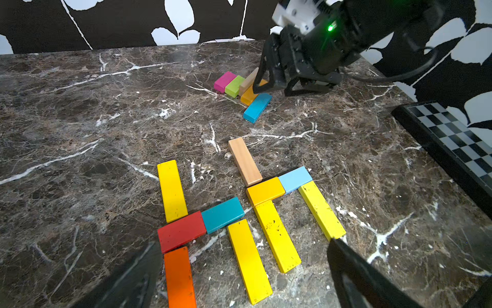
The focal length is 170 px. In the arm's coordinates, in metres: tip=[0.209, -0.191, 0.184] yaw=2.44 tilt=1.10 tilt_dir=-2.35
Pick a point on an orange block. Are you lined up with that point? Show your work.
Orange block: pixel (178, 278)
Going straight down, the gripper lands at: (221, 267)
Gap right in the picture ≈ -0.052 m
Gap up in the picture ≈ -0.011 m
Picture right, in the arm's axes = (cos(yaw), sin(yaw)) = (cos(2.44), sin(2.44)) = (-0.764, 0.645)
Picture up, in the arm's axes = (-sin(yaw), cos(yaw)) = (-0.645, -0.764)
Move = gap right × picture right + gap up × picture up = -0.052 × (-0.764, 0.645) + (-0.011) × (-0.645, -0.764) = (0.047, -0.025) m
Goal = tip + move = (0.209, -0.191) + (0.047, -0.025) = (0.256, -0.216) m
Length of the move = √(0.047² + (-0.025)²) = 0.053 m
Lined up (within 0.02 m)? 0.053 ≥ 0.02, so no
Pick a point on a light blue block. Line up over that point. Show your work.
Light blue block: pixel (294, 178)
Going straight down, the gripper lands at: (221, 267)
Gap right in the picture ≈ 0.121 m
Gap up in the picture ≈ 0.125 m
Picture right, in the arm's axes = (cos(yaw), sin(yaw)) = (cos(2.44), sin(2.44)) = (-0.764, 0.645)
Picture up, in the arm's axes = (-sin(yaw), cos(yaw)) = (-0.645, -0.764)
Move = gap right × picture right + gap up × picture up = 0.121 × (-0.764, 0.645) + 0.125 × (-0.645, -0.764) = (-0.173, -0.017) m
Goal = tip + move = (0.209, -0.191) + (-0.173, -0.017) = (0.036, -0.208) m
Length of the move = √((-0.173)² + (-0.017)²) = 0.174 m
Lined up already (within 0.02 m)? 0.174 ≥ 0.02, so no
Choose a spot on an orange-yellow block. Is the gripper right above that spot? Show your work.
Orange-yellow block: pixel (265, 191)
Going straight down, the gripper lands at: (221, 267)
Gap right in the picture ≈ 0.064 m
Gap up in the picture ≈ 0.099 m
Picture right, in the arm's axes = (cos(yaw), sin(yaw)) = (cos(2.44), sin(2.44)) = (-0.764, 0.645)
Picture up, in the arm's axes = (-sin(yaw), cos(yaw)) = (-0.645, -0.764)
Move = gap right × picture right + gap up × picture up = 0.064 × (-0.764, 0.645) + 0.099 × (-0.645, -0.764) = (-0.113, -0.034) m
Goal = tip + move = (0.209, -0.191) + (-0.113, -0.034) = (0.096, -0.225) m
Length of the move = √((-0.113)² + (-0.034)²) = 0.118 m
Lined up (within 0.02 m)? 0.118 ≥ 0.02, so no
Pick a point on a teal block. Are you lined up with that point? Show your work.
Teal block: pixel (222, 214)
Going straight down, the gripper lands at: (221, 267)
Gap right in the picture ≈ -0.005 m
Gap up in the picture ≈ 0.061 m
Picture right, in the arm's axes = (cos(yaw), sin(yaw)) = (cos(2.44), sin(2.44)) = (-0.764, 0.645)
Picture up, in the arm's axes = (-sin(yaw), cos(yaw)) = (-0.645, -0.764)
Move = gap right × picture right + gap up × picture up = -0.005 × (-0.764, 0.645) + 0.061 × (-0.645, -0.764) = (-0.036, -0.050) m
Goal = tip + move = (0.209, -0.191) + (-0.036, -0.050) = (0.173, -0.241) m
Length of the move = √((-0.036)² + (-0.050)²) = 0.062 m
Lined up (within 0.02 m)? 0.062 ≥ 0.02, so no
